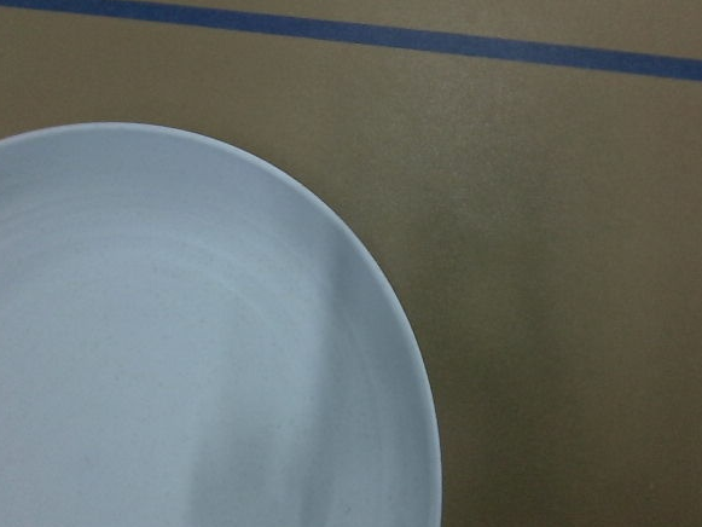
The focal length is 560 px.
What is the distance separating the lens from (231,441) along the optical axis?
0.604 feet

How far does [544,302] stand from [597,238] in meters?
0.03

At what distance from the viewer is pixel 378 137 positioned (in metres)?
0.22

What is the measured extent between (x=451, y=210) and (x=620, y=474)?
0.345 ft

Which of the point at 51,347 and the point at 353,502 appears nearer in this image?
the point at 353,502

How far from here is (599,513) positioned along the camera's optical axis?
175 mm

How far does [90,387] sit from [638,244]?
0.20 m

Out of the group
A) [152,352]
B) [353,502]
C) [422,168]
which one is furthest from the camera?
[422,168]

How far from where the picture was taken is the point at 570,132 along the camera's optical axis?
21.7cm

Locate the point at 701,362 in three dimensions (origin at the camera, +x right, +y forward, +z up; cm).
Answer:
(11.8, 18.8, -3.3)

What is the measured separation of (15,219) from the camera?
8.02 inches

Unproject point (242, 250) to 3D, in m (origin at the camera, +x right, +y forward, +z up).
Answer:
(-0.039, 0.199, 0.005)

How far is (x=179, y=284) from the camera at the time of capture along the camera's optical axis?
0.20m

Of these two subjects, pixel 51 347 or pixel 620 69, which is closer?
pixel 51 347

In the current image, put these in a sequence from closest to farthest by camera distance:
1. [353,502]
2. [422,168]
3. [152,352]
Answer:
1. [353,502]
2. [152,352]
3. [422,168]

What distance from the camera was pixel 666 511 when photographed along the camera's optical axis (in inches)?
6.85

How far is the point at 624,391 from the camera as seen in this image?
0.611 feet

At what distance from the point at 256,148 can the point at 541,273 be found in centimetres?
12.0

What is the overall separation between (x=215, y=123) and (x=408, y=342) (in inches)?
4.88

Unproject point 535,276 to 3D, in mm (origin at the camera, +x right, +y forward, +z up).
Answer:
(66, 200, -5)

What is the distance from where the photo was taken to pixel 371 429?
0.17 m

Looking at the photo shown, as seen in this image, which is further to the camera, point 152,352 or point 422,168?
point 422,168

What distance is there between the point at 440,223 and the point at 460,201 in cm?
1.2
